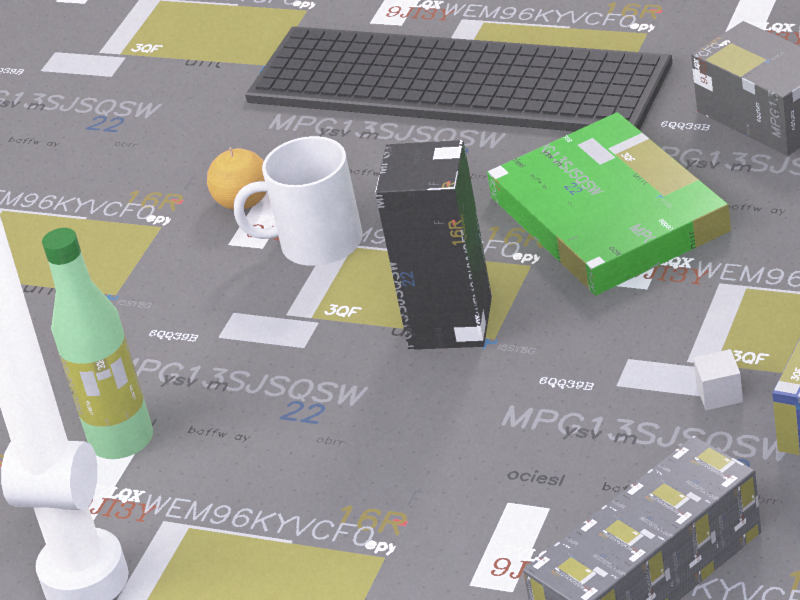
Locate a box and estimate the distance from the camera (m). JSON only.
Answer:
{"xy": [434, 244], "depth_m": 2.256}

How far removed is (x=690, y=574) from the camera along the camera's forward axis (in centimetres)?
203.7

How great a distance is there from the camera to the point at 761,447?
7.100ft

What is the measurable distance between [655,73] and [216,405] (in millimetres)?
606

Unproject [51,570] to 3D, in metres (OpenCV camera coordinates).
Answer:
(-0.294, 0.228, 2.138)

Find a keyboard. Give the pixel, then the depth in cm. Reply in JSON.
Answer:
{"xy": [459, 79], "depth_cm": 264.1}

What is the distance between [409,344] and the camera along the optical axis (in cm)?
233.6

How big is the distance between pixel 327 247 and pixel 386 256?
2.28 inches

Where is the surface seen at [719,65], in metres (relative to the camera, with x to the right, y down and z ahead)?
(0.314, -0.230, 2.489)

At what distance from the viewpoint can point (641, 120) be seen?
8.360 feet

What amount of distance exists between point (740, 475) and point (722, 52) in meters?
0.608

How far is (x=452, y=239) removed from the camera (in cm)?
225.0

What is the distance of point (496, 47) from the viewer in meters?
2.677

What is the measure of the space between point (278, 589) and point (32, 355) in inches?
11.86

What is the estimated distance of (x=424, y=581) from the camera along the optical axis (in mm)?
2105

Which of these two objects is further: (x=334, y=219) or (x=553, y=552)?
(x=334, y=219)

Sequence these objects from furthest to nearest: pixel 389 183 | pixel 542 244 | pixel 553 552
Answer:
pixel 542 244, pixel 389 183, pixel 553 552

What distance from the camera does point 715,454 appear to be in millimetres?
2062
